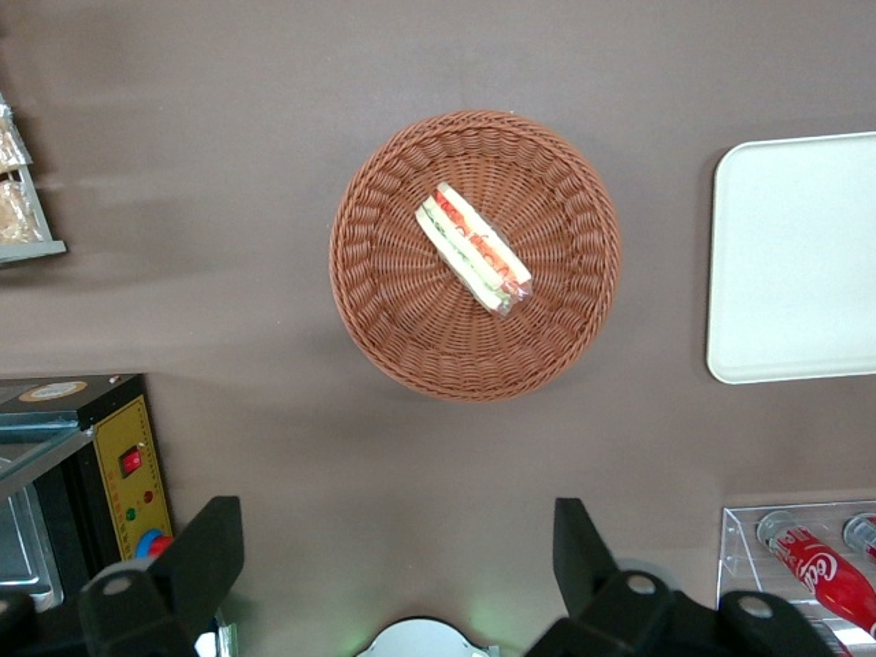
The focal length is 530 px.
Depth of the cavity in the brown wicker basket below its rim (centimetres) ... 4.7
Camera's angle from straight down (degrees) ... 14
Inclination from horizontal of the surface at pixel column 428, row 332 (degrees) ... 2
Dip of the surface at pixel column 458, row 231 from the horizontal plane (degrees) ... 42
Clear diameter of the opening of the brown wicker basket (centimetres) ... 27.5
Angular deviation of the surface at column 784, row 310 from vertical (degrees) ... 90
